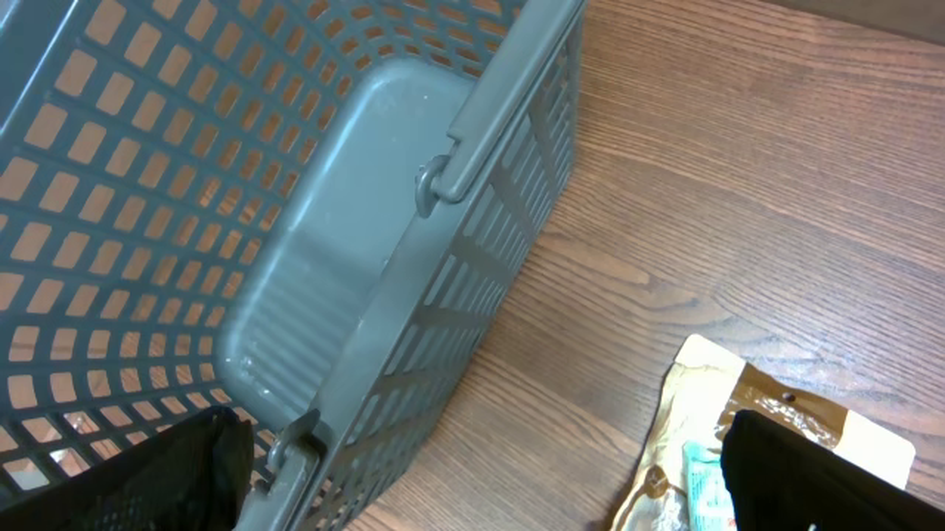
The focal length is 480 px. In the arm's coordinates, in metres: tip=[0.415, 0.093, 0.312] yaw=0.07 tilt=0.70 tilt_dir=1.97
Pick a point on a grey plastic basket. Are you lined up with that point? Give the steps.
Grey plastic basket: at (260, 272)
Going straight down, the gripper lands at: (571, 382)
Offset right in the picture ≈ -0.294 m
Offset up in the picture ≈ 0.100 m
Picture right, in the arm's axes = (cos(yaw), sin(yaw)) = (cos(0.07), sin(0.07)) = (0.998, 0.070)
Picture up, in the arm's axes = (-sin(yaw), cos(yaw)) = (-0.070, 0.998)
Move = offset right · picture right + offset up · picture up = -0.294 · (0.998, 0.070) + 0.100 · (-0.070, 0.998) = (-0.300, 0.079) m
Goal = tip + move = (0.415, 0.093) + (-0.300, 0.079) = (0.115, 0.172) m
Distance to move = √((-0.300)² + 0.079²) = 0.310 m
Lined up (within 0.02 m)? 0.310 ≥ 0.02, so no
